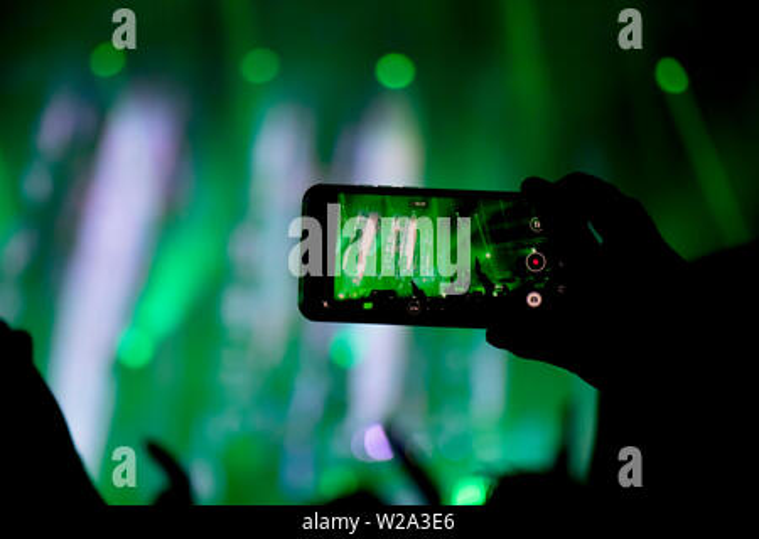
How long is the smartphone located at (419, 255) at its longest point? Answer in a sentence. The actual length of the smartphone located at (419, 255) is close to 136 mm.
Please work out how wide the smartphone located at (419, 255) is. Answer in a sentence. In reality, the smartphone located at (419, 255) is 70 mm wide.
